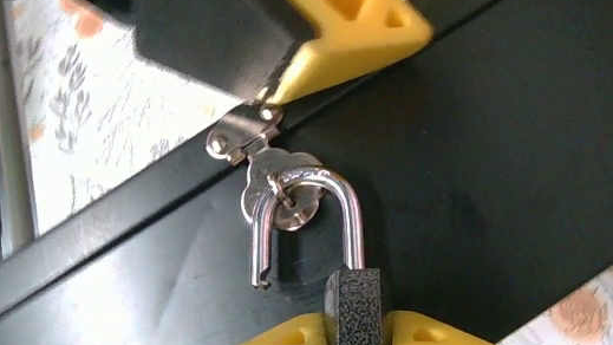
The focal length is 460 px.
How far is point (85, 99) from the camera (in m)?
0.373
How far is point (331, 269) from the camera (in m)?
0.112
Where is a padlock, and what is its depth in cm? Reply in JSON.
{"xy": [357, 332], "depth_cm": 7.9}
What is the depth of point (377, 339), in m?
0.079
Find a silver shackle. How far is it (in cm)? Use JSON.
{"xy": [315, 176], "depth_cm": 11.1}
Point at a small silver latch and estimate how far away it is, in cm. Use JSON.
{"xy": [242, 135], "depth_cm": 12.1}
